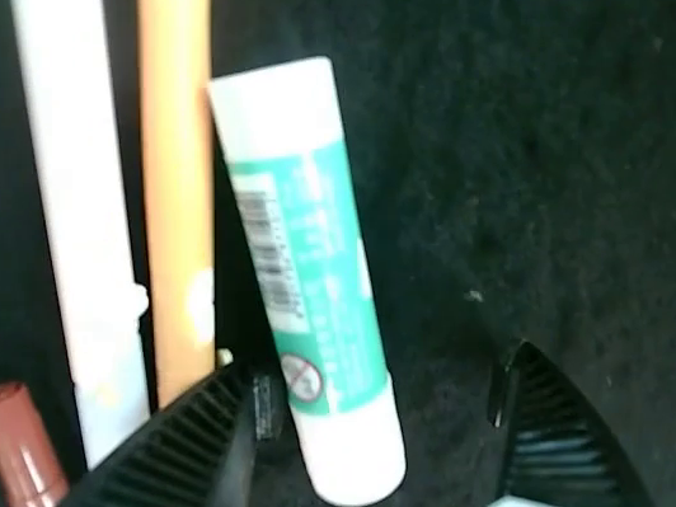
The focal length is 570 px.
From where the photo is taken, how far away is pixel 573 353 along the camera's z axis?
148 mm

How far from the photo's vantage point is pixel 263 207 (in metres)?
0.108

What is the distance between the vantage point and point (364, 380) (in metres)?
0.119

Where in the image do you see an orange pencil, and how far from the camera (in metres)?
[174, 183], 0.113 metres

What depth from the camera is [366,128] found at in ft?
0.404

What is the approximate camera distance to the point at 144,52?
0.108m

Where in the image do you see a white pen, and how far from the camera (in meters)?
(83,219), 0.114 meters

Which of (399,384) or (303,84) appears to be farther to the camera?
(399,384)

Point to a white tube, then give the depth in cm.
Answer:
(309, 285), 11.1 cm

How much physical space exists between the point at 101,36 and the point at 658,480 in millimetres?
183

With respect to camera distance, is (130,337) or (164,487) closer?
(164,487)

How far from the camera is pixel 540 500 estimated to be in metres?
0.083

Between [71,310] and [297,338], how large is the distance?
0.156ft

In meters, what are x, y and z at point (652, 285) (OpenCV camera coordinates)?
(0.079, 0.008, 0.146)

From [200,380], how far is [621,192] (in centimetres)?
10.5

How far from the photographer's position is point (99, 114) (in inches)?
4.30

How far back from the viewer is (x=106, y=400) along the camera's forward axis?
0.401 feet

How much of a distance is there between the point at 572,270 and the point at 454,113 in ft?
0.162

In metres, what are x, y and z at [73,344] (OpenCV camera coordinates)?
(-0.056, 0.019, 0.121)
